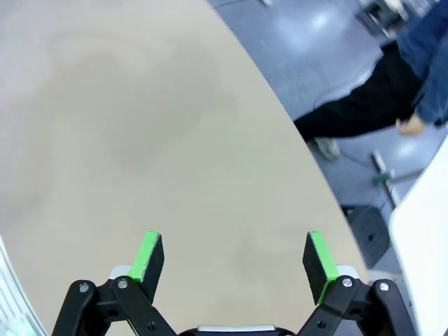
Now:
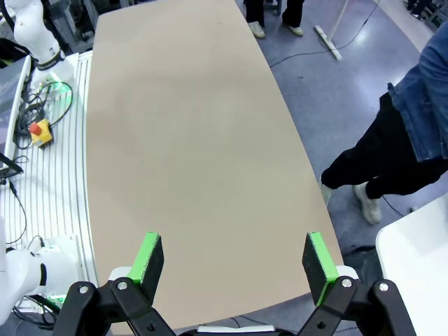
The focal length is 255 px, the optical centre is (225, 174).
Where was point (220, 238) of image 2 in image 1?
[225, 293]
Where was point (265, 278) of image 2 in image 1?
[292, 318]
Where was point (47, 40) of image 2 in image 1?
out of view
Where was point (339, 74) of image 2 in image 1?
[272, 22]
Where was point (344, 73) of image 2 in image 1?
[278, 20]
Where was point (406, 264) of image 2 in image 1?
[419, 241]
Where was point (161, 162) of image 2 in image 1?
[103, 204]
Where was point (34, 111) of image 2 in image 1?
out of view
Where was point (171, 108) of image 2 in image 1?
[96, 109]
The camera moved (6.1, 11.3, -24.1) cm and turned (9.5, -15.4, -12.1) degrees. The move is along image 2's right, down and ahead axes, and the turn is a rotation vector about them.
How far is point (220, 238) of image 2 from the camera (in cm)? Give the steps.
Same point in image 1: (225, 293)
Lens distortion: too large to triangulate
Depth ≈ 58.5 cm
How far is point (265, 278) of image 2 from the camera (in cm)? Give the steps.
Same point in image 1: (292, 318)
Lens distortion: too large to triangulate
Depth ≈ 55.6 cm
